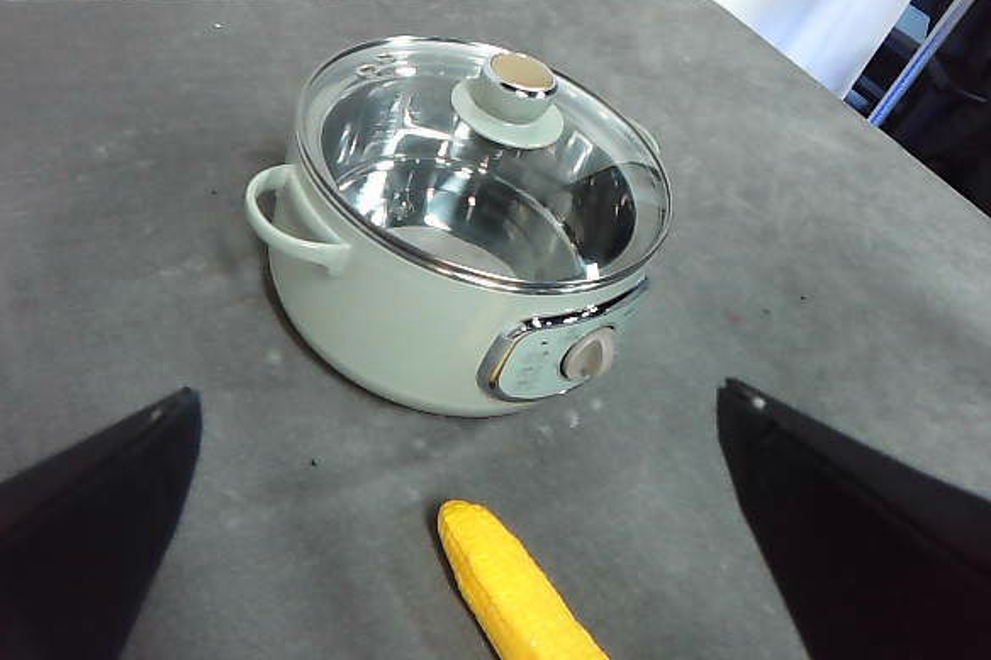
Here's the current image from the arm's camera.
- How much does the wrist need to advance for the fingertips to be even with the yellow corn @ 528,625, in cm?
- 16.7 centimetres
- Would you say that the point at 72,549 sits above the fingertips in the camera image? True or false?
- False
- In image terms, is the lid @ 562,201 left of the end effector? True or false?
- False
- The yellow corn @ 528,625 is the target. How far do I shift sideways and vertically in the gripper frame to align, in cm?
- Right: 3.2 centimetres; down: 22.2 centimetres
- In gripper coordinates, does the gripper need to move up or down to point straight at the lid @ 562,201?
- Down
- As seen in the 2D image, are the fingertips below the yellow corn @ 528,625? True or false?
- False
